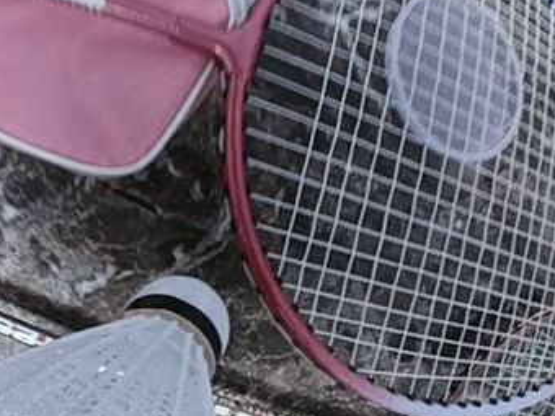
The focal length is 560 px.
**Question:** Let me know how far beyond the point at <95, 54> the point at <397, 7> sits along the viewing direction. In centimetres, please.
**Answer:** My estimate is 6.0 cm.

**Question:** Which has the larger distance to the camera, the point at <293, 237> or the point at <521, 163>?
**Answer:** The point at <521, 163> is further away.

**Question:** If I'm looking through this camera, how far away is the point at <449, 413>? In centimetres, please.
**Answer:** The depth is 19.7 cm.

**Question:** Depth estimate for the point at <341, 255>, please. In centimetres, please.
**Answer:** Looks like 21.7 cm.

